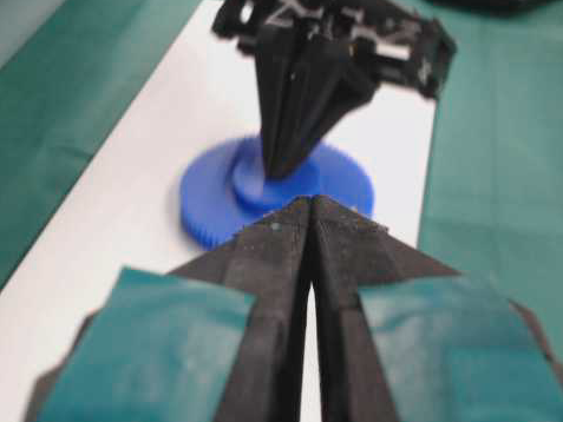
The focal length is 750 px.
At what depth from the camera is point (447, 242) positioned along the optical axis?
0.43 m

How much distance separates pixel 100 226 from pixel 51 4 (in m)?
0.27

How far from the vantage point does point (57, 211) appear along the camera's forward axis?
43.9cm

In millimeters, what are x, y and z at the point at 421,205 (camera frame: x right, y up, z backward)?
(85, 3, -454)

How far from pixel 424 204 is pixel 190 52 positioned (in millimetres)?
234

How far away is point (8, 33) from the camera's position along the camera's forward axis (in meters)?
0.56

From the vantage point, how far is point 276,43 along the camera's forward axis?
37.1 cm

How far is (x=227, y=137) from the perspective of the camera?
1.634 ft

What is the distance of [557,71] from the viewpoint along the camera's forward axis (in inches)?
22.92

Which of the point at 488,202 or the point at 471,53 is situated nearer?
the point at 488,202

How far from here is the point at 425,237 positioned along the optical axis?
1.416 feet

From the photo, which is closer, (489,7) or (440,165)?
(440,165)

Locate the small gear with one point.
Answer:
[336, 189]

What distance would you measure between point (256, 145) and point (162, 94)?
0.12 m

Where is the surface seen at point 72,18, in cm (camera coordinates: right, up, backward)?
(-17.2, 15.9, -61.6)

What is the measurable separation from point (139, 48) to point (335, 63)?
0.864 ft

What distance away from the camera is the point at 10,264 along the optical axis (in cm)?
40.5

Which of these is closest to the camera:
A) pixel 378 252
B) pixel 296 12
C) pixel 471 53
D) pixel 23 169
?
pixel 378 252
